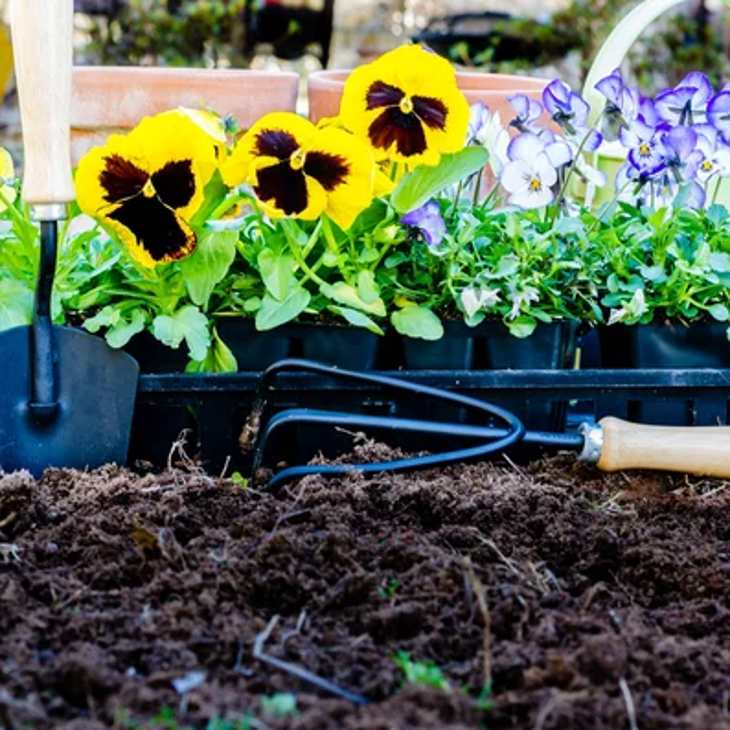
estimated width of the yellow pansy flower at (149, 186): 2.6 inches.
the hand cultivator at (591, 442) z-depth: 33.0 inches.
camera depth of the yellow pansy flower at (149, 186): 32.2 inches.
